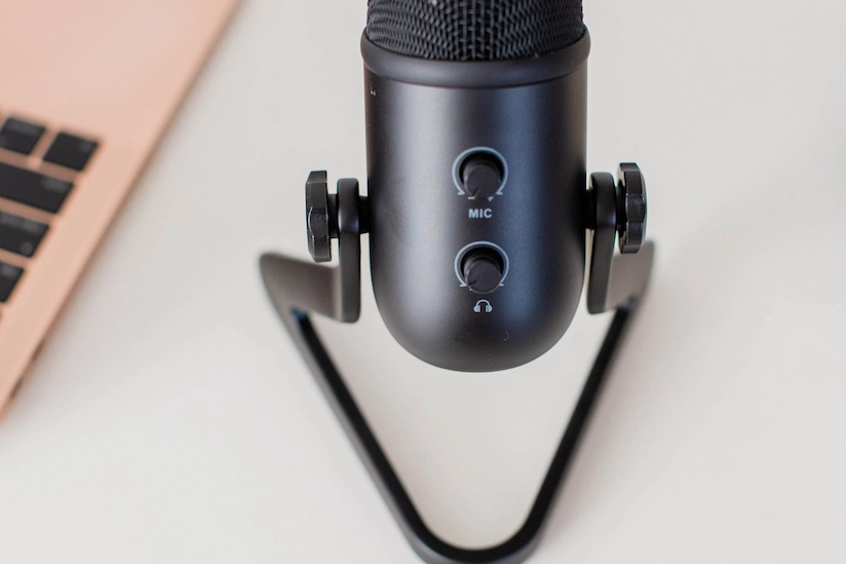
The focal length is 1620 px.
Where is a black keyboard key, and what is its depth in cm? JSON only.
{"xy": [13, 183], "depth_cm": 56.0}
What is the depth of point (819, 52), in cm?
61.5
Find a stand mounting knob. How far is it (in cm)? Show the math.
Pixel: (319, 216)
Opposite edges: (318, 172), (321, 262)
Apparent size = sqrt((321 - 318)**2 + (262 - 172)**2) = 90 px
Actual size ~ 2.6 cm
Distance from the camera = focal length * actual size / apparent size = 1620 * 2.6 / 90 = 46.8 cm
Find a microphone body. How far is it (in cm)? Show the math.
Pixel: (475, 201)
Opposite edges: (475, 61), (478, 369)
Apparent size = sqrt((478 - 475)**2 + (369 - 61)**2) = 308 px
Actual size ~ 8.8 cm
Distance from the camera = focal length * actual size / apparent size = 1620 * 8.8 / 308 = 46.3 cm
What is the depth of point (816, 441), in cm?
51.5
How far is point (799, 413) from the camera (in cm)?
52.1
